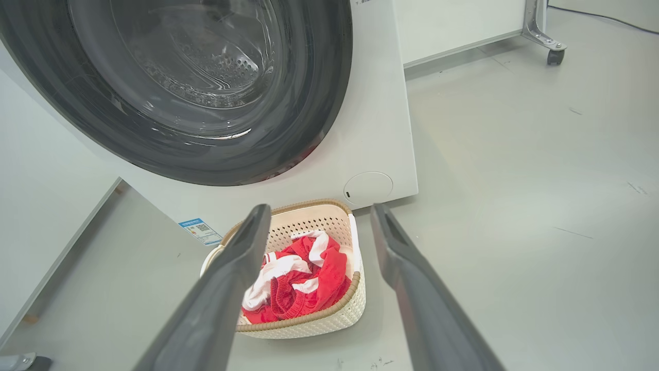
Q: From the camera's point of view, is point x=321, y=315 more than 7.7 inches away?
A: Yep
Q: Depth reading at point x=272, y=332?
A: 15.9 inches
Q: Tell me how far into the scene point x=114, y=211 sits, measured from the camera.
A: 47.5 inches
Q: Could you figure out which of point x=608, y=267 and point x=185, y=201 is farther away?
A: Point x=185, y=201
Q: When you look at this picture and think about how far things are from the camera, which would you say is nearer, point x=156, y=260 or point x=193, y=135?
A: Point x=193, y=135
